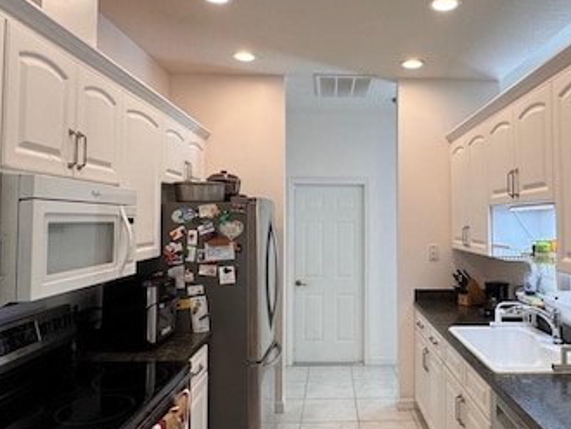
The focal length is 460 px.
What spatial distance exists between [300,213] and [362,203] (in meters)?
0.69

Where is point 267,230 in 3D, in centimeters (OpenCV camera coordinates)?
(-9, 10, 307)

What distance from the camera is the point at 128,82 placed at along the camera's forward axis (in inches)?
94.6

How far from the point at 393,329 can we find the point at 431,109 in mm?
2469

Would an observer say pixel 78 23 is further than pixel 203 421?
No

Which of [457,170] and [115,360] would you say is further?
[457,170]

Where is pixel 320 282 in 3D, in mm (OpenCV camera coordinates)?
(430, 741, 5070)

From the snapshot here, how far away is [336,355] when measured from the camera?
5.06 m

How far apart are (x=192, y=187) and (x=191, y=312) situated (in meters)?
0.75

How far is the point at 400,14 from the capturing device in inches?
100

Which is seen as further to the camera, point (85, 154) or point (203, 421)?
point (203, 421)

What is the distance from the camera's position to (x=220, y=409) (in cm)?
290

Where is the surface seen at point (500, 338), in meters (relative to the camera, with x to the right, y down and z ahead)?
(1.29, 0.73, 2.61)

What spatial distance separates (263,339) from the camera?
2.99 meters

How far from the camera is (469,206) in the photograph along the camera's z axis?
3.18 metres

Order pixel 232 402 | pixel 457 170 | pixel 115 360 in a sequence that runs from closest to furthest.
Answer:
1. pixel 115 360
2. pixel 232 402
3. pixel 457 170

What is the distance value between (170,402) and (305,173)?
3266mm

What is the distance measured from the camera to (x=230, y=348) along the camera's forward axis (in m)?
2.88

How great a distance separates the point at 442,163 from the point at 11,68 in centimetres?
311

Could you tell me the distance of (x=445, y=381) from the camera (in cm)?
263

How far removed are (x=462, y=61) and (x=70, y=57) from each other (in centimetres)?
261

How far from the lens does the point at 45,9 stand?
5.99 ft

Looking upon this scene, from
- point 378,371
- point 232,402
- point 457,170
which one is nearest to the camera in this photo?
point 232,402
